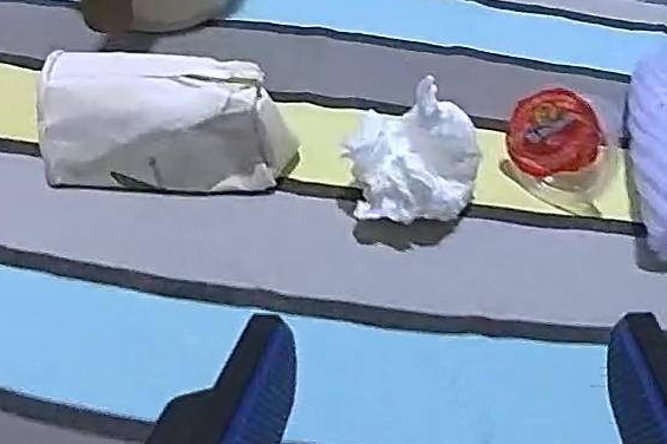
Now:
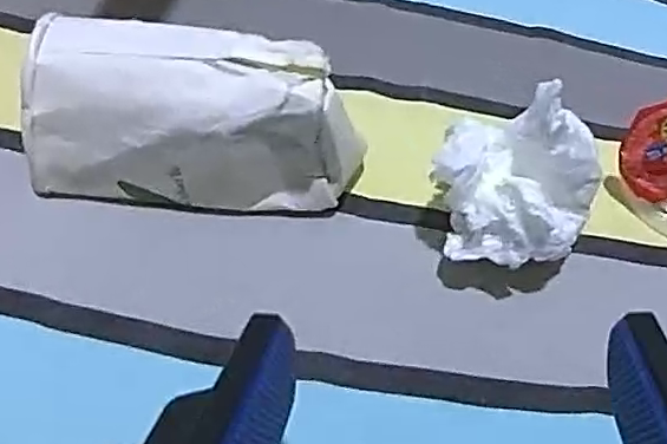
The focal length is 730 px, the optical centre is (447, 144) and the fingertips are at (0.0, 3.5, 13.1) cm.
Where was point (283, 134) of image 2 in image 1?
[229, 129]
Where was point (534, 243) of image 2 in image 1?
[420, 203]
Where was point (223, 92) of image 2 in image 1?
[184, 100]
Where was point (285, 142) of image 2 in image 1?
[231, 135]
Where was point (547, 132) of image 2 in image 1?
[424, 117]
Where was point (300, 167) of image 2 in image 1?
[245, 155]
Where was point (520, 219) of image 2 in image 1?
[407, 184]
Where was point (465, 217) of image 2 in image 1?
[369, 187]
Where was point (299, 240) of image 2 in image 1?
[248, 212]
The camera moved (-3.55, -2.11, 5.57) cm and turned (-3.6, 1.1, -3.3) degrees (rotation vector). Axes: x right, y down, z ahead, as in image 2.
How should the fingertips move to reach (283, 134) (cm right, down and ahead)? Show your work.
Match in image 1: (229, 129)
Lens distortion: too large to triangulate
Depth by eye ~ 17.6 cm
Right of the camera = (x - centre x) * depth / focal length = (283 - 447) * 17.6 / 730 = -4.0 cm
Down from the camera = (y - centre y) * depth / focal length = (134 - 144) * 17.6 / 730 = -0.2 cm
Offset = (right, down, depth) - fingertips = (-4.0, -0.2, 17.6) - (0.0, 3.5, 13.1) = (-4.0, -3.7, 4.5) cm
Between the fingers? no
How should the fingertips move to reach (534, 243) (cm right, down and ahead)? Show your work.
Match in image 1: (420, 203)
Lens distortion: small
Corrected for the turn = (420, 203) rotated by (3.6, -1.1, 3.3) degrees = (404, 155)
Parallax in x = 404 - 534 = -130 px
Pixels from centre = 404 - 447 = -43 px
Depth = (focal length * move right - pixels from centre * move ahead) / parallax = (730 * (-3.55) - (-43) * 5.57) / (-130) = (-2591.5 - (-239.51)) / (-130) = -2351.99 / (-130) = 18.1 cm
Right of the camera = (x - centre x) * depth / focal length = (534 - 447) * 18.1 / 730 = 2.2 cm
Down from the camera = (y - centre y) * depth / focal length = (243 - 144) * 18.1 / 730 = 2.5 cm
Offset = (right, down, depth) - fingertips = (2.2, 2.5, 18.1) - (0.0, 3.5, 13.1) = (2.2, -1.0, 5.0) cm
Between the fingers? no
